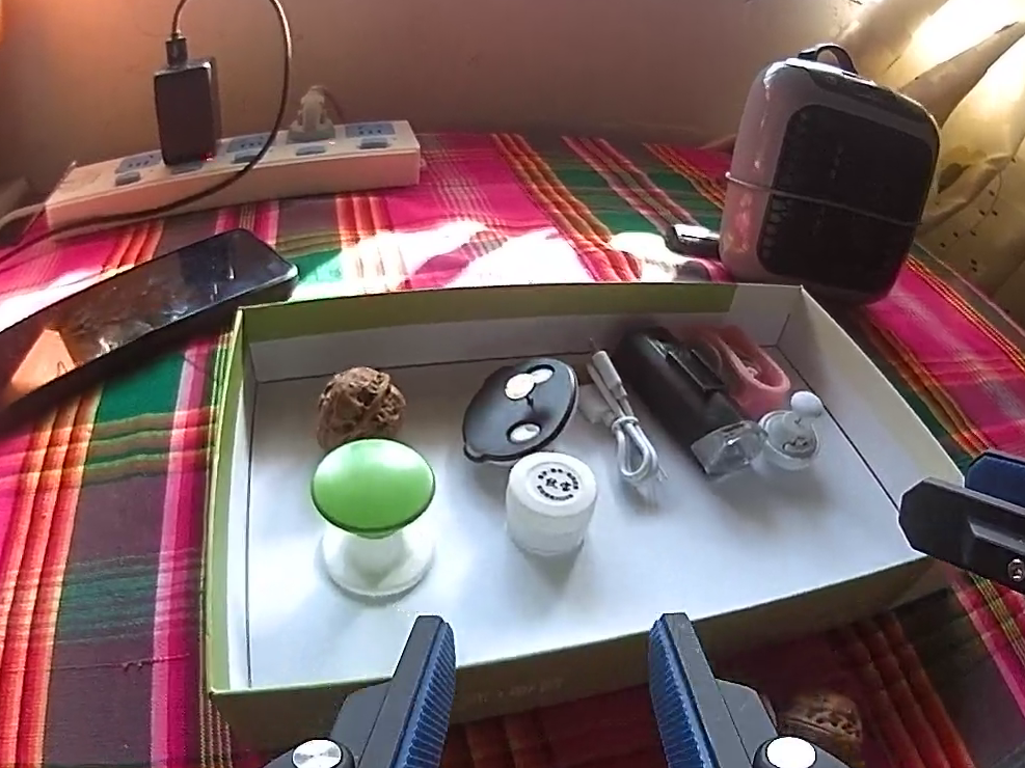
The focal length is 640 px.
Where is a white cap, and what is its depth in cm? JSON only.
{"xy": [551, 488], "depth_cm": 18.7}
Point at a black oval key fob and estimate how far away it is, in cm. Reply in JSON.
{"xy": [517, 413], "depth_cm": 21.0}
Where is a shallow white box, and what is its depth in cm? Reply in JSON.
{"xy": [759, 553], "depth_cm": 20.6}
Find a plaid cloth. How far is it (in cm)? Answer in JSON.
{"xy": [68, 520], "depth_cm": 17.3}
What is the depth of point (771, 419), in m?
0.23
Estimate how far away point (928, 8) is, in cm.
39.5
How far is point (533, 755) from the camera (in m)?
0.15
